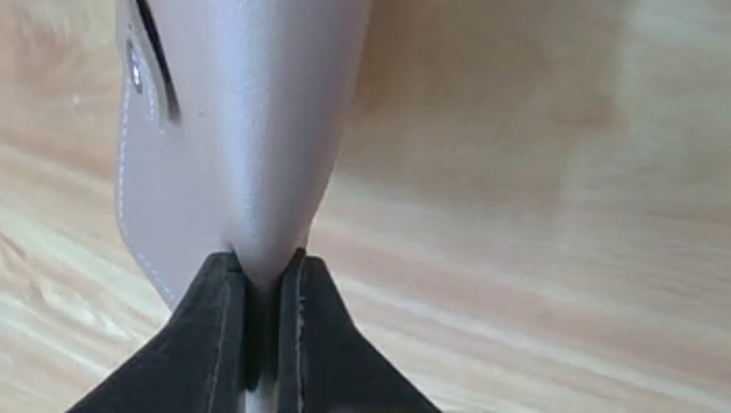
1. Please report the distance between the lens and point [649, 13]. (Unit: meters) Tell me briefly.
Around 0.157 m.
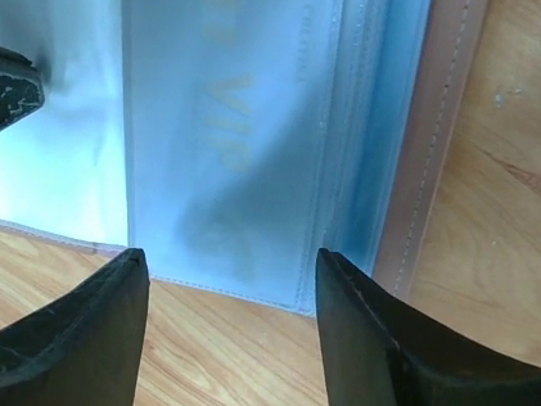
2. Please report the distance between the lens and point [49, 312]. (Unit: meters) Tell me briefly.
Around 0.096 m.
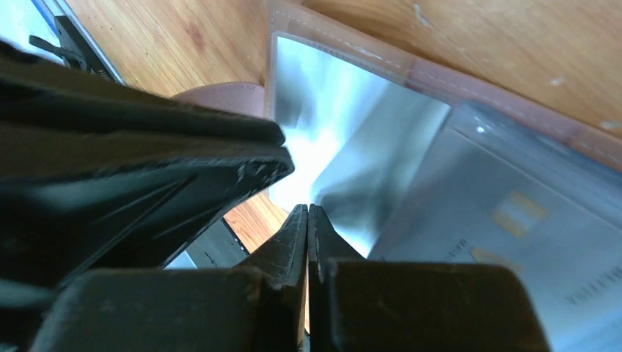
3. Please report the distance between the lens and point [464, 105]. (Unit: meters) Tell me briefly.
Around 0.085 m.
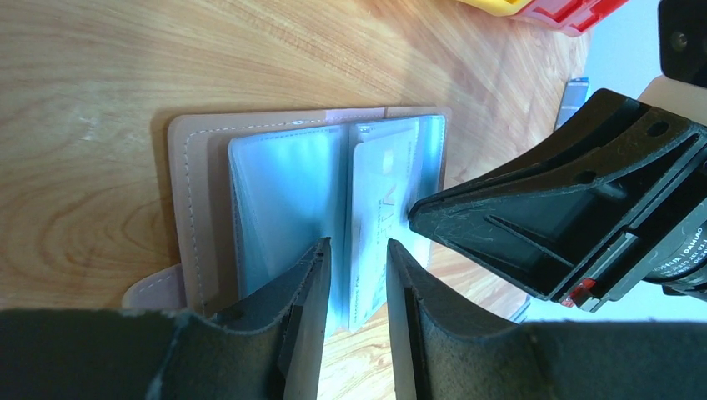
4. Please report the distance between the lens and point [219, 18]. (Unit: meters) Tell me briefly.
Around 0.098 m.
